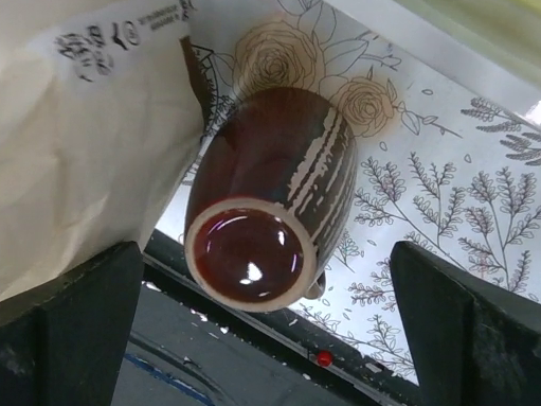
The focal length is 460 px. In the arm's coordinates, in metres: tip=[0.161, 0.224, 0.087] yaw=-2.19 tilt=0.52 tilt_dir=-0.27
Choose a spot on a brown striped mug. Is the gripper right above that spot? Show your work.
Brown striped mug: at (268, 210)
Going straight down, the gripper lands at: (265, 251)
Gap right in the picture ≈ 0.003 m
Gap up in the picture ≈ 0.018 m
Picture right, in the arm's axes = (cos(yaw), sin(yaw)) = (cos(-2.19), sin(-2.19)) = (-0.580, -0.814)
Picture up, in the arm's axes = (-sin(yaw), cos(yaw)) = (0.814, -0.580)
Move = gap right × picture right + gap up × picture up = 0.003 × (-0.580, -0.814) + 0.018 × (0.814, -0.580) = (0.013, -0.013) m
Target = tip + move = (0.161, 0.224) + (0.013, -0.013) = (0.174, 0.211) m
Length of the move = √(0.013² + (-0.013)²) = 0.018 m
Lined up (within 0.02 m)? 0.018 < 0.02, so yes
